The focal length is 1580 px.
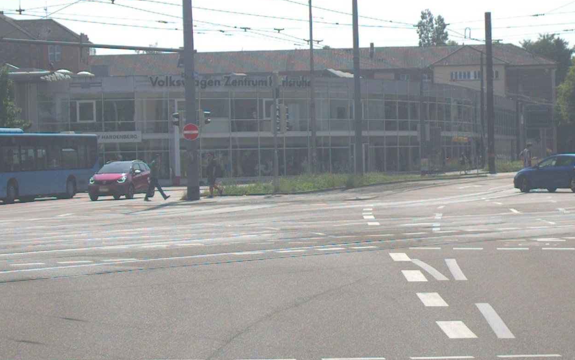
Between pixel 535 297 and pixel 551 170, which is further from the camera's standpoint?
pixel 551 170

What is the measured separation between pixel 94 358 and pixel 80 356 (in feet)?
0.41

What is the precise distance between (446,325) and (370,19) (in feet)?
210

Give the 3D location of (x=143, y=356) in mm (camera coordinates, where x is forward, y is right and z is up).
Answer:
(12532, -1138, -1389)

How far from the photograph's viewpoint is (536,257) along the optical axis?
23288 millimetres

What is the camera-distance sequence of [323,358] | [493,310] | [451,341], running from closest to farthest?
[323,358] < [451,341] < [493,310]

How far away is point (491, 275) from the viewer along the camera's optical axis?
20319 millimetres

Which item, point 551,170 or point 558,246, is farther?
point 551,170

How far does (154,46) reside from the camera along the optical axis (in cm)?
5715

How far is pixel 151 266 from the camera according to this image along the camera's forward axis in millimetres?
21799

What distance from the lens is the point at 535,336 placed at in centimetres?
1405

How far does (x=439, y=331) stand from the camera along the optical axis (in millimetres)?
14539

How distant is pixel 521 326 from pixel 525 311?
1.45 metres

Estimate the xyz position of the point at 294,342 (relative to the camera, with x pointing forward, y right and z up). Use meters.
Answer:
(13.58, 0.06, -1.38)

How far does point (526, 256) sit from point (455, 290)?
492 centimetres

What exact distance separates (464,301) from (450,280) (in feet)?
7.67

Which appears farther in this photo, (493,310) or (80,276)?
(80,276)

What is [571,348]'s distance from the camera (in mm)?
13273

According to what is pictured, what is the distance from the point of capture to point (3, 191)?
2456 inches

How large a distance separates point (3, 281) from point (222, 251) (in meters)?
5.70

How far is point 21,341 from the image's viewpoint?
13.7 m

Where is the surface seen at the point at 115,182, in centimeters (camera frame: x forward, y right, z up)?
(6289, -682, -11)

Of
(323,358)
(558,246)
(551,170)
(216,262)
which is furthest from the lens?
(551,170)
